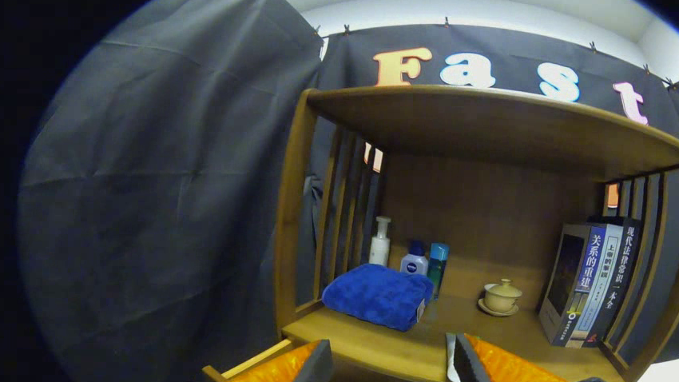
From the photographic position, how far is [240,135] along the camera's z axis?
961 mm

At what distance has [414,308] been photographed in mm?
389

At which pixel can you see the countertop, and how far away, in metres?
(387, 348), 0.317 metres

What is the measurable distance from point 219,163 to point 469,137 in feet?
2.654

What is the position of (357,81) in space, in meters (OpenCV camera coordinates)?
(0.041, -0.442, 0.849)

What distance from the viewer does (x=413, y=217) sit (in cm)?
63.3

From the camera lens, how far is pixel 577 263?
0.281 metres

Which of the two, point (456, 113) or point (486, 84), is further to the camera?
point (486, 84)

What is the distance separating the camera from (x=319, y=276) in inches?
18.63

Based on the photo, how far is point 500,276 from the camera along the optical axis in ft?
1.633

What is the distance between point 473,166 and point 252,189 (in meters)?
0.781

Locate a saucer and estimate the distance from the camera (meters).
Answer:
[498, 311], 0.413 meters

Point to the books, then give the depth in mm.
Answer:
(589, 284), 244 mm

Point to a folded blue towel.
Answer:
[378, 296]

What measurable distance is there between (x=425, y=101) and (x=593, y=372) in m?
0.533

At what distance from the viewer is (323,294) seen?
46.0 cm

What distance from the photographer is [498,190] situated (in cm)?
51.8

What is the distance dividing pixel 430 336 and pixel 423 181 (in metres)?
0.413

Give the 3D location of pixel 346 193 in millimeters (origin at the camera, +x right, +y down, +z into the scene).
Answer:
(13, 6, 530)

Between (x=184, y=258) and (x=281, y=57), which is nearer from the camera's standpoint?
(x=184, y=258)

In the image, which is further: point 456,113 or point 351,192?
point 351,192
